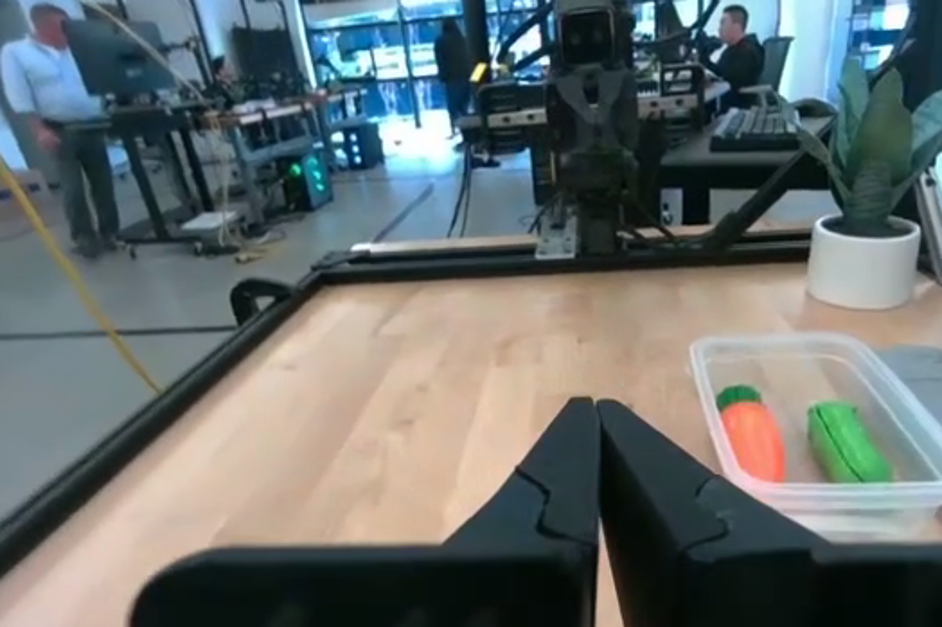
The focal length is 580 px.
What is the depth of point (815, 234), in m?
0.60
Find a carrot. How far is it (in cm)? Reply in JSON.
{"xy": [748, 421], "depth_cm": 35.4}
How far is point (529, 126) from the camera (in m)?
0.48
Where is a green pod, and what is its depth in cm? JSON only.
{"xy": [849, 457], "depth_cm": 33.5}
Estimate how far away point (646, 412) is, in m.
0.45
